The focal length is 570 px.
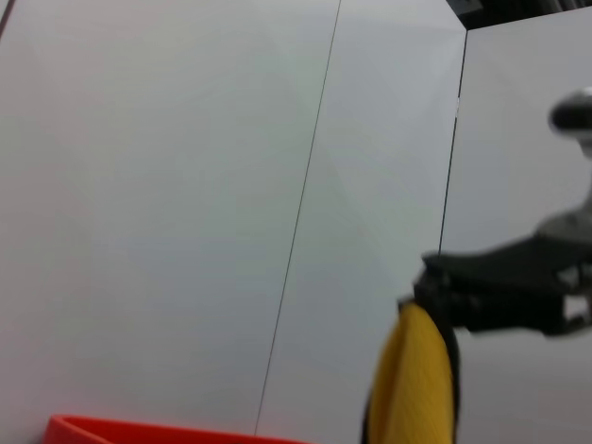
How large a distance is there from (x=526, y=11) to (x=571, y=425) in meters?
2.697

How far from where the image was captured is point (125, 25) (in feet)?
1.753

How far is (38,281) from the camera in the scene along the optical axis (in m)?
0.466

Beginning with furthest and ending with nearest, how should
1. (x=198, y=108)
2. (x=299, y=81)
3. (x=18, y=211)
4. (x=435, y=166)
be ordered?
(x=435, y=166) → (x=299, y=81) → (x=198, y=108) → (x=18, y=211)

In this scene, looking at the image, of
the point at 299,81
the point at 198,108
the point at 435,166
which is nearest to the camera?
the point at 198,108

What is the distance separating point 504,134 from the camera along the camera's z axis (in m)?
1.058

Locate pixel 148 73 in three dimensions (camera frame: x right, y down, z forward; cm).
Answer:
(-14.2, -14.3, 55.5)

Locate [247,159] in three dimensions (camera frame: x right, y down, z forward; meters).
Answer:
(-0.056, -0.073, 0.663)

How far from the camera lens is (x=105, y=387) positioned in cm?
50.5

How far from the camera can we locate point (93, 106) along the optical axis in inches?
20.09

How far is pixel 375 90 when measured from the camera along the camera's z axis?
887mm

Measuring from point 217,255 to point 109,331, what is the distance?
0.481 ft

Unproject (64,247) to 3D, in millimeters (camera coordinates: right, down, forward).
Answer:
(-194, 21, 485)

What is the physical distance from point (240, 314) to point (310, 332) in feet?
0.421

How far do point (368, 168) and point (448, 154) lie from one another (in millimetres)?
276

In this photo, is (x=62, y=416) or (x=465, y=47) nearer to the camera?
(x=62, y=416)

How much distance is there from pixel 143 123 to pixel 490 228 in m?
0.670

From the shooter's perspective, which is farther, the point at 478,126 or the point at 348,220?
the point at 478,126

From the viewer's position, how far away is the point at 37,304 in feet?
1.521

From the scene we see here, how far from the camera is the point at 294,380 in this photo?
0.701 m

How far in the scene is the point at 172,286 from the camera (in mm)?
569

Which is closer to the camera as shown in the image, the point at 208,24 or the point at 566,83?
the point at 208,24

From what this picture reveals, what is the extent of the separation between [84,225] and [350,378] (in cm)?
44.3
